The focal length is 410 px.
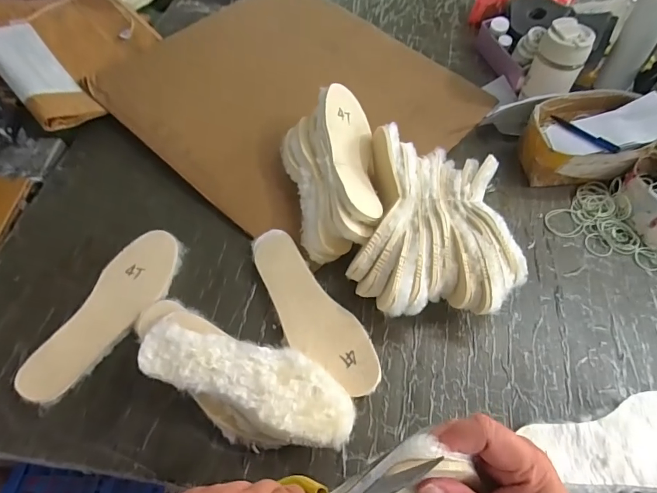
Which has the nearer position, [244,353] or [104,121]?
[244,353]

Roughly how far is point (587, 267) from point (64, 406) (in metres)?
0.748

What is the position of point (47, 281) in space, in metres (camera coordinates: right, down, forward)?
(-0.399, 0.050, 0.607)

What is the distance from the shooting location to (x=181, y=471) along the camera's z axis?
19.06 inches

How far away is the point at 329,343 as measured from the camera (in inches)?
21.29

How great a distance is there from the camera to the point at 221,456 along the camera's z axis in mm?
491

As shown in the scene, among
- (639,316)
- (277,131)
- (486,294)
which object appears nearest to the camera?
(486,294)

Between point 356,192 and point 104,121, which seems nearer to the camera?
point 356,192

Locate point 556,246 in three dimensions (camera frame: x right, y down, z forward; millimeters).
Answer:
(361, 0, 624)

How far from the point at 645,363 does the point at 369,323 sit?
0.375m

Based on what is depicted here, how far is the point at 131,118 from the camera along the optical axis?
74.3cm

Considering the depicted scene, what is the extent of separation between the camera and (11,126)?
718 millimetres

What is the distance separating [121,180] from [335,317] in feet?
1.421

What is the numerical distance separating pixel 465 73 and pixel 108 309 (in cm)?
77.6

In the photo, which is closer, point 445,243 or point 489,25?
point 445,243

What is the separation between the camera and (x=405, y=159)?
609 millimetres

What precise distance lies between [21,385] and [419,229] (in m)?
0.536

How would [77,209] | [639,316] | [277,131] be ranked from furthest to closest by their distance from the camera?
[277,131]
[77,209]
[639,316]

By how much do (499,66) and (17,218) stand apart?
0.910 m

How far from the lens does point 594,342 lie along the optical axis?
544mm

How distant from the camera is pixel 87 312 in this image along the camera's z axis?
0.565 meters

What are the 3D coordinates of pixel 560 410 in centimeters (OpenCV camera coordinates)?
(29.3, 20.7, 50.0)

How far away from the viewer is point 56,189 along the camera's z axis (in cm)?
69.2
